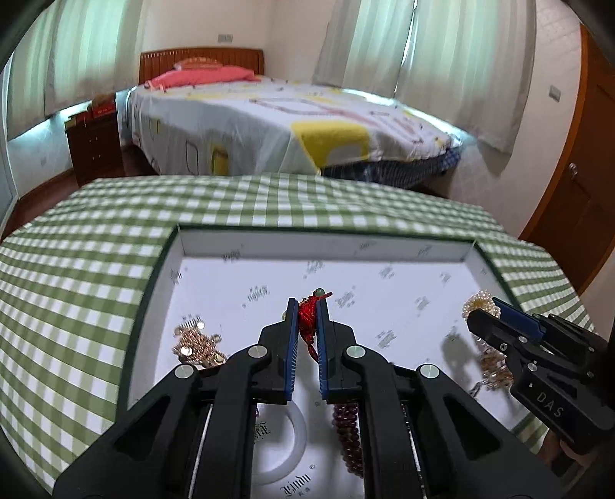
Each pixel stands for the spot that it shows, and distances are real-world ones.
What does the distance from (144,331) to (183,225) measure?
100 millimetres

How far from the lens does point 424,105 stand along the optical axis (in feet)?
4.035

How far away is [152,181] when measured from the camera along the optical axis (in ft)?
1.068

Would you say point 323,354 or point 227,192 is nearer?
point 323,354

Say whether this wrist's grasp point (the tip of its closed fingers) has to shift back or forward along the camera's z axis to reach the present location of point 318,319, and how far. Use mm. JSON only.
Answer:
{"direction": "back", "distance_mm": 30}

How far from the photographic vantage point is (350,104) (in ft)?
2.864

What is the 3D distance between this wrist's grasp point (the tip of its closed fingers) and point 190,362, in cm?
8.9

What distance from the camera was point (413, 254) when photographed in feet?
0.785

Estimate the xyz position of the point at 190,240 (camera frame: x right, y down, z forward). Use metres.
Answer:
(-0.105, -0.007, 0.193)

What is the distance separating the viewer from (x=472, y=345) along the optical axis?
16.9 cm

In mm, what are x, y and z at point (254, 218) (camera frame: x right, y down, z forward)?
(-60, -33, 262)

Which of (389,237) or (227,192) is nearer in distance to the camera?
(389,237)

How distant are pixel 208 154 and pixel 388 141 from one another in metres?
0.479

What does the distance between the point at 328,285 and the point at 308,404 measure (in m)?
0.104

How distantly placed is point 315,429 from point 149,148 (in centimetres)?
137.1

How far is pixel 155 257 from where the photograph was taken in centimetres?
19.5

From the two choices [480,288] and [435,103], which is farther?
[435,103]

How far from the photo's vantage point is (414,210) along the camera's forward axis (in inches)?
15.21

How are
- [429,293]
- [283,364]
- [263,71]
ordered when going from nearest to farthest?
[283,364] < [429,293] < [263,71]

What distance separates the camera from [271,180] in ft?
1.159

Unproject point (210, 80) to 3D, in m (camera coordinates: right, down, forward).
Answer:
(-0.744, -1.282, 1.370)

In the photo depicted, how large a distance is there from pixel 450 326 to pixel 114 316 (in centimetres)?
29.6

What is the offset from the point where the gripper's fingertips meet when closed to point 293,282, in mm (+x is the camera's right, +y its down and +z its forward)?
(-12, -5, 70)

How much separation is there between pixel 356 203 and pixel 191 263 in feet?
0.838

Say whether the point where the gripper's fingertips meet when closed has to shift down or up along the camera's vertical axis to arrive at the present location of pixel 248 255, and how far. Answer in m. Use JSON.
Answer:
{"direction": "up", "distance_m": 0.028}

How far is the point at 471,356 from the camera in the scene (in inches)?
6.32

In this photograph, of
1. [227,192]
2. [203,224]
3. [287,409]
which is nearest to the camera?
[287,409]
